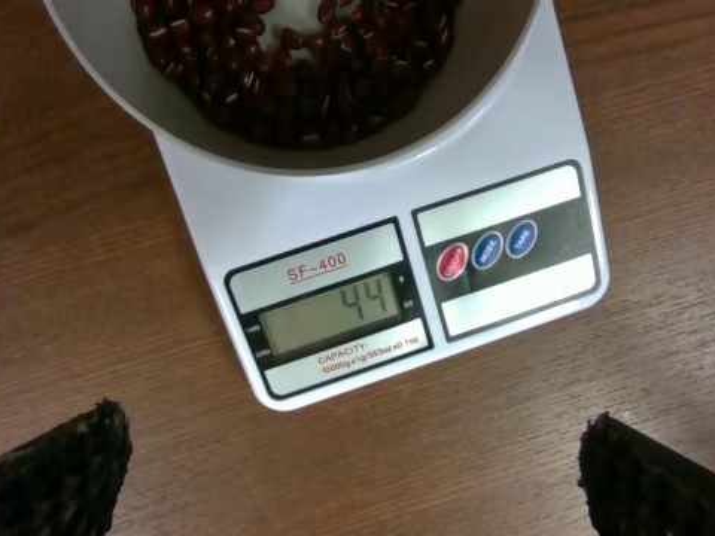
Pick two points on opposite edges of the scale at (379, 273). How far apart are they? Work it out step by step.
Actual span ~ 15.2 cm
Edge pixels: (208, 276), (587, 147)
Span in pixels = sqrt((587 - 208)**2 + (276 - 147)**2) = 400 px
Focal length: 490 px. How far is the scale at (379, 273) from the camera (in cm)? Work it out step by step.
Distance from the camera = focal length * actual span / span in pixels = 490 * 15.2 / 400 = 18.6 cm
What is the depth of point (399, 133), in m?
0.17
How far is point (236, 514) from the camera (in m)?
0.21
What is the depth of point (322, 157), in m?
0.17
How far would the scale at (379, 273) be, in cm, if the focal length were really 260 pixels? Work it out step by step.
Distance from the camera = focal length * actual span / span in pixels = 260 * 15.2 / 400 = 9.9 cm
